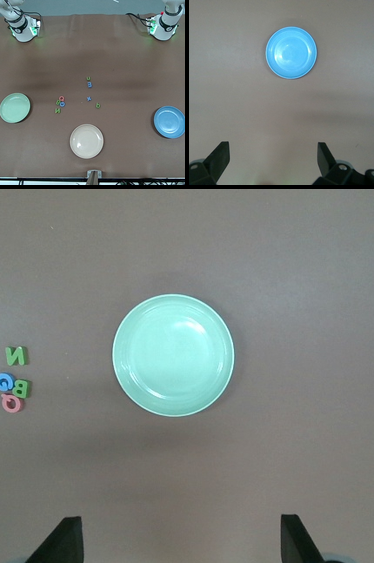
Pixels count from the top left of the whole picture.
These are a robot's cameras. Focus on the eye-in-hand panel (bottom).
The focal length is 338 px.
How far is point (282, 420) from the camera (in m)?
0.589
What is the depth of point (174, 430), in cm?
59.7
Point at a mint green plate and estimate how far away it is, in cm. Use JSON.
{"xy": [173, 355], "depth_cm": 56.8}
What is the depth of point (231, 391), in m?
0.581
